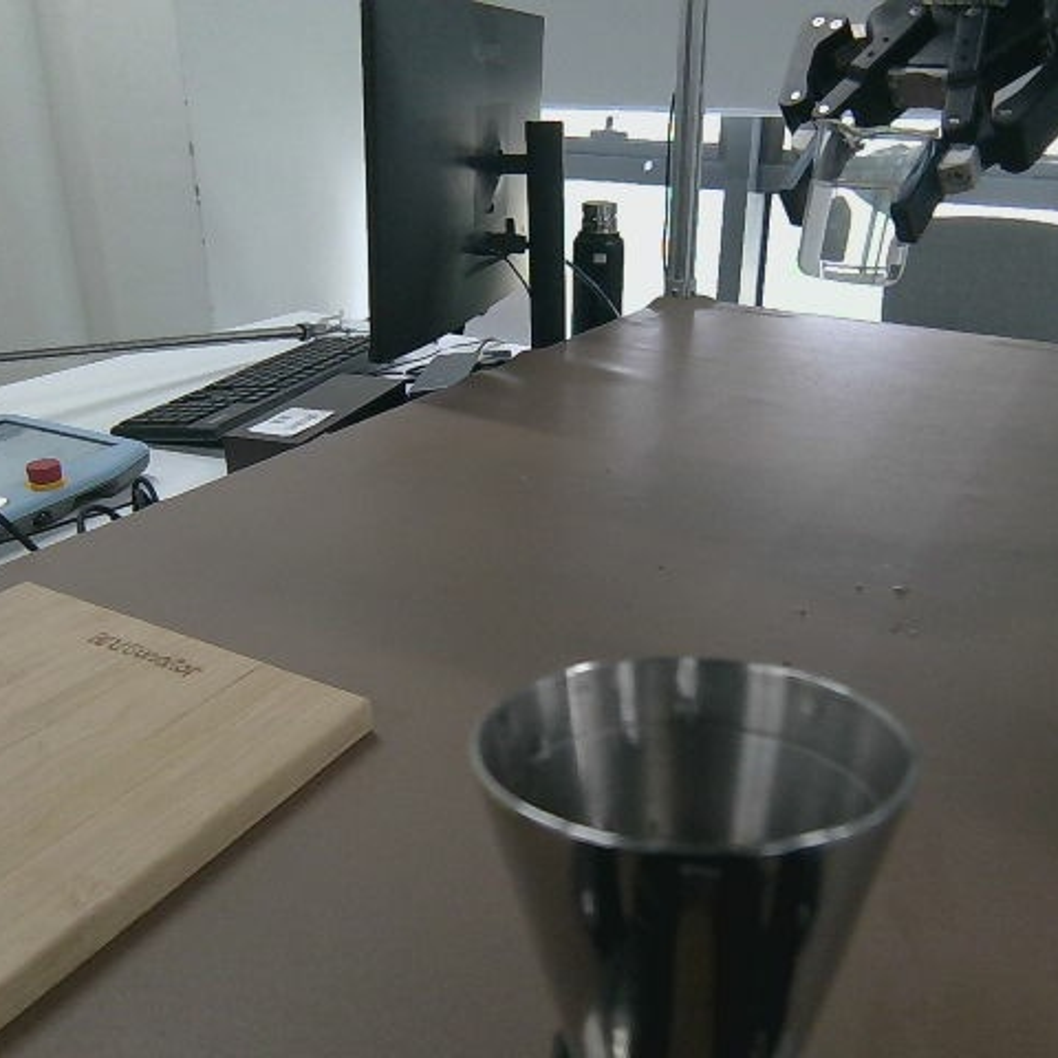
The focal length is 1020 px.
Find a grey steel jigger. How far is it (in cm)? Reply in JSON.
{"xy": [693, 810], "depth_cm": 13.0}
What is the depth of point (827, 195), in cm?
41.0
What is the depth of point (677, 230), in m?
1.370
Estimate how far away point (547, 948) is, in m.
0.110
